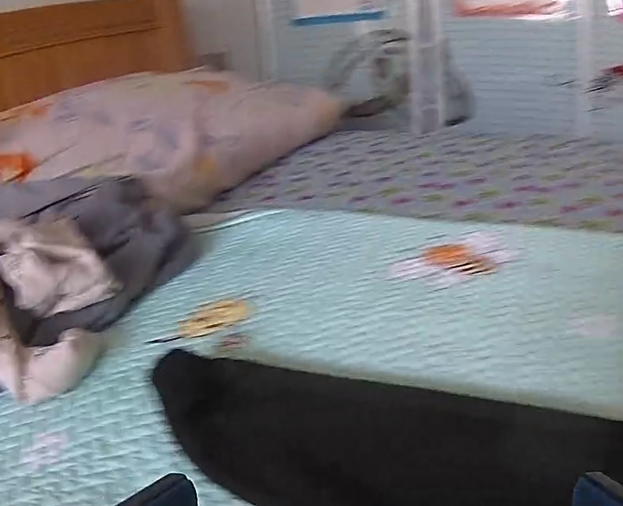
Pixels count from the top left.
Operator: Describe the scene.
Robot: A bed with a mint-green quilted cover has a black piece of fabric lying across the front. A pale pink patterned pillow rests near a wooden headboard, with a heap of grey and beige fabric at the left. Behind is a surface covered in a small colourful pattern.
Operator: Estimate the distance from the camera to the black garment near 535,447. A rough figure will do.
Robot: Approx. 15 inches.
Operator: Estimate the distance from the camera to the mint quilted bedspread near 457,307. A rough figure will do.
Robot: Approx. 24 inches.
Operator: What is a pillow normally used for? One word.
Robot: Sleeping
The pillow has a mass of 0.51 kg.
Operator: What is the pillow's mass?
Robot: The pillow's mass is 0.51 kg.
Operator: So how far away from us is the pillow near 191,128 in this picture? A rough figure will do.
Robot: Approx. 45 inches.
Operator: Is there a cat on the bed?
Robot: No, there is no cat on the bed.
